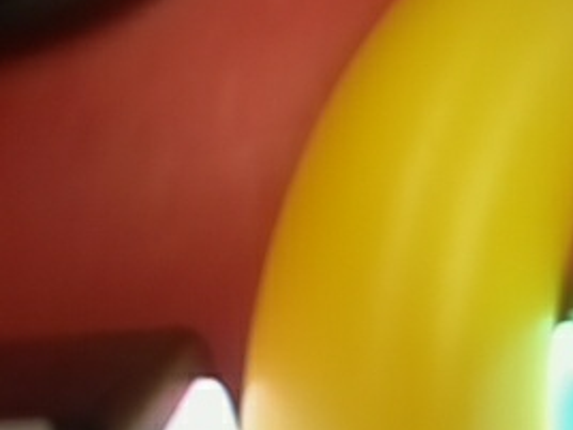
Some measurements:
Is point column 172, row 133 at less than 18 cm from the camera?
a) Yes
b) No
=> a)
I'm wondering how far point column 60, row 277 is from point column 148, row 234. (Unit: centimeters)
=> 1.1 cm
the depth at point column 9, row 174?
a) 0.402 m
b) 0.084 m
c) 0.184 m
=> b)
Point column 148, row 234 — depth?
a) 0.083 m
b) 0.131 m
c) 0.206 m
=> a)
